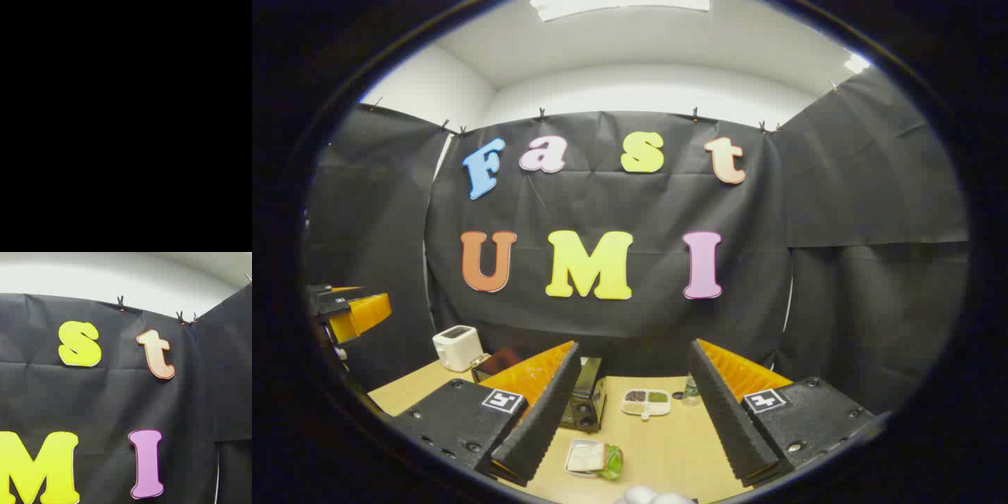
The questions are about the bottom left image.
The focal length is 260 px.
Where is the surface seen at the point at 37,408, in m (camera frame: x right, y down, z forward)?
(-0.324, 0.127, 0.878)

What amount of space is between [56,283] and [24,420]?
2.929 ft

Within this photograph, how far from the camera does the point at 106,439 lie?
0.942 meters

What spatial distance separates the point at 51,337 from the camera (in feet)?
3.459

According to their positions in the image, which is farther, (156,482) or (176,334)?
(176,334)

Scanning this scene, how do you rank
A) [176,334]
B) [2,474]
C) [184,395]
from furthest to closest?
[176,334]
[184,395]
[2,474]

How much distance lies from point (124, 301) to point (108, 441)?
94.7cm

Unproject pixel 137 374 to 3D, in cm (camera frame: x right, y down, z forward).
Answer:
(5.2, -1.9, 114.9)

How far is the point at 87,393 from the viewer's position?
1.004 metres

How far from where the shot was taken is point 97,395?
1026mm

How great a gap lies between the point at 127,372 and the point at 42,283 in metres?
0.677

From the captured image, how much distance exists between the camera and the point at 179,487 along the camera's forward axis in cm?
103.4

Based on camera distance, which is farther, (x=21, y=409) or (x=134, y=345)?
(x=134, y=345)

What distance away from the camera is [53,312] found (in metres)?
1.133

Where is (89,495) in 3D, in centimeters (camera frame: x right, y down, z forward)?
(-10.2, 46.2, 80.6)

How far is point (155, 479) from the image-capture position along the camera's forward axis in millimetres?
965

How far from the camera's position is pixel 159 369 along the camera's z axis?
4.098 feet

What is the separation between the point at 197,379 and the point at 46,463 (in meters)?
0.917

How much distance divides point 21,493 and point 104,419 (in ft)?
1.456

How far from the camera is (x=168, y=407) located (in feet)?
3.738

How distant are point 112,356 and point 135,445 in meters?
0.452

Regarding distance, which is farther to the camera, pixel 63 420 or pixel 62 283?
pixel 62 283

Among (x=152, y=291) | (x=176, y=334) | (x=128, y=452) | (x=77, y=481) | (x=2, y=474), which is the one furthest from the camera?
(x=152, y=291)
